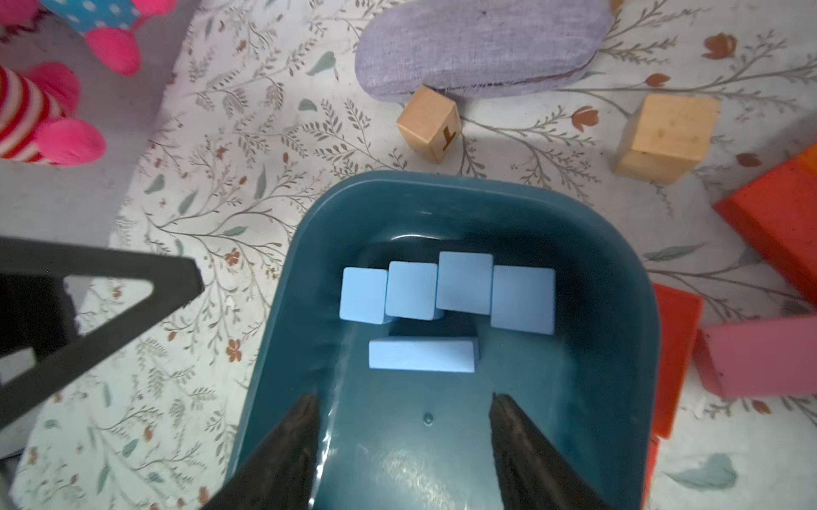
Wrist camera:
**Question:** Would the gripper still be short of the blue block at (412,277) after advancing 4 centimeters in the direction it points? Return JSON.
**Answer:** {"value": true}

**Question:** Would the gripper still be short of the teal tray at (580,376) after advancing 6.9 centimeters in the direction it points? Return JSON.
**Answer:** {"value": false}

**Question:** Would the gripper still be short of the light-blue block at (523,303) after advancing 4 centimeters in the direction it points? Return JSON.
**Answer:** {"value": true}

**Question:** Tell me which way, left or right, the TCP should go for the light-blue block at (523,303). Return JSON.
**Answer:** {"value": "right"}

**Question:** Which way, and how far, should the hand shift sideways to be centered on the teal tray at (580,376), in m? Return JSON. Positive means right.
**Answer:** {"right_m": 0.090}

